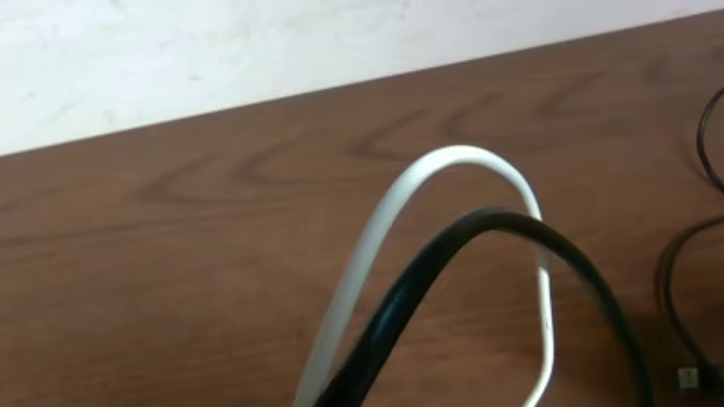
depth of the spot at <617, 255>
(in millimetres) No need to be exact. Just the number.
494
depth of the spot at <336, 164>
(in millimetres) No need to be exact. Just the number.
555
depth of the spot at <665, 155>
(in millimetres) No need to be exact. Just the number.
584
depth of the spot at <692, 206>
(in millimetres) No need to be exact. Just the number.
538
depth of the spot at <701, 331>
(in millimetres) No need to be exact. Just the number.
448
